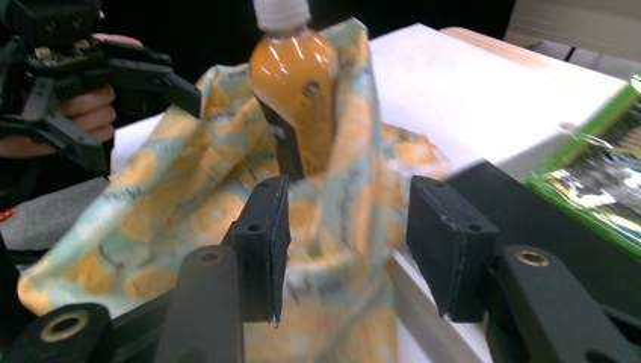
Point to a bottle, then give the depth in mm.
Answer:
(x=292, y=74), 200 millimetres
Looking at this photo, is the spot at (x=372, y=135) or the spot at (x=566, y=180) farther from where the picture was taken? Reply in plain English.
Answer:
I think the spot at (x=566, y=180).
